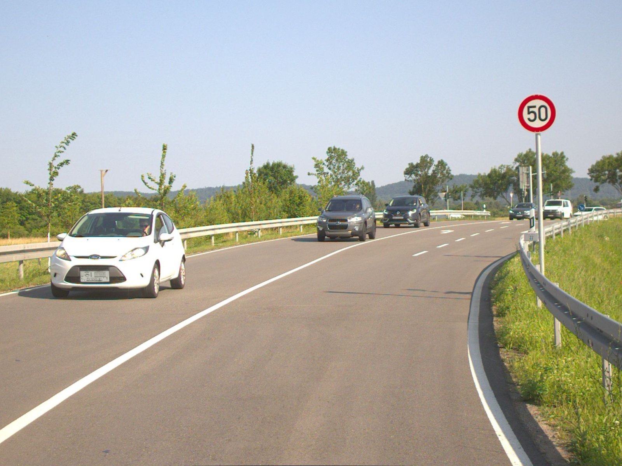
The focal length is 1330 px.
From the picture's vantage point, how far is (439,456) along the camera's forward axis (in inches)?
319

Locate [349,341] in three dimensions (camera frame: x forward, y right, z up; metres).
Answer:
(14.60, 0.42, -1.19)

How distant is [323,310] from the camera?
18.7 m

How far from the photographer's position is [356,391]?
35.6 ft

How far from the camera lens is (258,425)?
9276 mm

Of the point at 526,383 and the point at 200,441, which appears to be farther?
the point at 526,383

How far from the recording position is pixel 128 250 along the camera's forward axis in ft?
70.5

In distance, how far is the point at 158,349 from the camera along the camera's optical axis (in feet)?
45.1

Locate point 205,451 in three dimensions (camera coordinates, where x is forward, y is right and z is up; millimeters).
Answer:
(8213, -652, -1341)

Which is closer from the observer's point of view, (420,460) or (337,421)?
(420,460)

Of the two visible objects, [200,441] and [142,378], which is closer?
[200,441]

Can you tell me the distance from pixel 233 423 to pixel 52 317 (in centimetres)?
867

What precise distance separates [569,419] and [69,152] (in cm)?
3187

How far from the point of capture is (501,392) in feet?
35.8

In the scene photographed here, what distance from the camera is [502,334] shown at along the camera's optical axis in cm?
1567

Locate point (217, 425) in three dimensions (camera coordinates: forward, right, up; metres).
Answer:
(9.09, -0.64, -1.31)

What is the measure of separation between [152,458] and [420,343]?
7.11 metres

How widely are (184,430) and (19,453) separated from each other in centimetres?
128

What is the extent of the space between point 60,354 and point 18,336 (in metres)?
1.74

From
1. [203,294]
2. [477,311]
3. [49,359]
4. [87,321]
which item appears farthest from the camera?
[203,294]

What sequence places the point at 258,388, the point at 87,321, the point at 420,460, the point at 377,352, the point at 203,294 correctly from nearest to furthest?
the point at 420,460, the point at 258,388, the point at 377,352, the point at 87,321, the point at 203,294

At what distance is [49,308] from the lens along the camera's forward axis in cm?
1877

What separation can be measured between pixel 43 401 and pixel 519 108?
1189 cm
